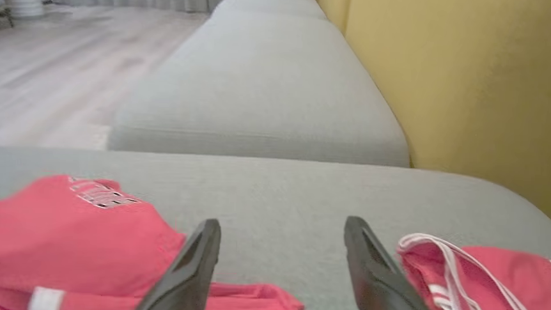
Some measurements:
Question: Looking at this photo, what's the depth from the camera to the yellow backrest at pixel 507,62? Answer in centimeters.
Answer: ~44.2 cm

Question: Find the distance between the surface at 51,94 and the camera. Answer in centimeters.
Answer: ~146.1 cm

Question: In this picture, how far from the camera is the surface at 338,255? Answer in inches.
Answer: ~10.3 in

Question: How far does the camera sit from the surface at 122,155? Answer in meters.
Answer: ~0.396 m

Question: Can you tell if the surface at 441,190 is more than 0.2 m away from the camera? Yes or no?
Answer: Yes

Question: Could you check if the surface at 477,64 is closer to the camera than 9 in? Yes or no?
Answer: No

